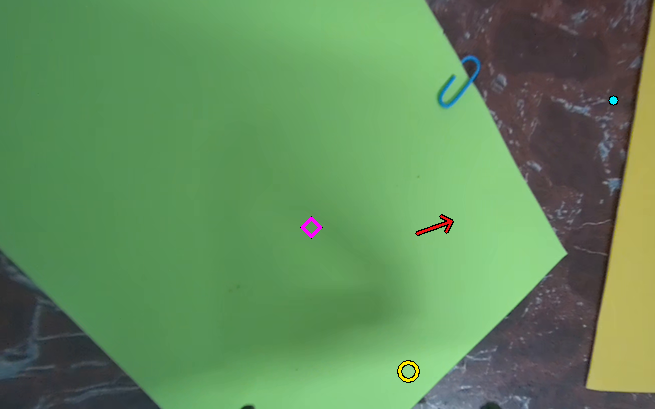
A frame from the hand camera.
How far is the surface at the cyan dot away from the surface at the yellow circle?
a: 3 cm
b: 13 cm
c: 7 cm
b
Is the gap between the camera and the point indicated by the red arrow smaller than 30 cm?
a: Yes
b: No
a
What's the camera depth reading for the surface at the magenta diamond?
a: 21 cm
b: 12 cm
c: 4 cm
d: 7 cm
b
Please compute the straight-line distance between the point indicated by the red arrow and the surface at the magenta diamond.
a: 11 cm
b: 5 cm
b
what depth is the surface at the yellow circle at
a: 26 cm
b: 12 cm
b
